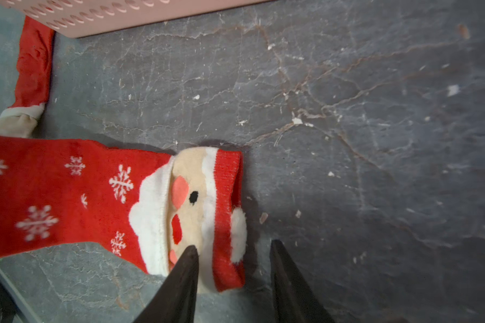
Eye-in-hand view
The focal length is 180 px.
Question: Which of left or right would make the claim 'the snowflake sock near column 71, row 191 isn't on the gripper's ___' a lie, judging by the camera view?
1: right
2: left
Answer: 2

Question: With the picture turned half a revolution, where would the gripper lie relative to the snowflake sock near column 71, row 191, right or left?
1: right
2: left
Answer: 2

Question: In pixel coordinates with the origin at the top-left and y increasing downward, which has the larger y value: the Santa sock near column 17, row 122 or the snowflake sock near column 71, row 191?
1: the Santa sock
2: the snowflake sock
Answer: 2

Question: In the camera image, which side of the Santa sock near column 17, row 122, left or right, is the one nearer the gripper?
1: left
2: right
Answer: 2

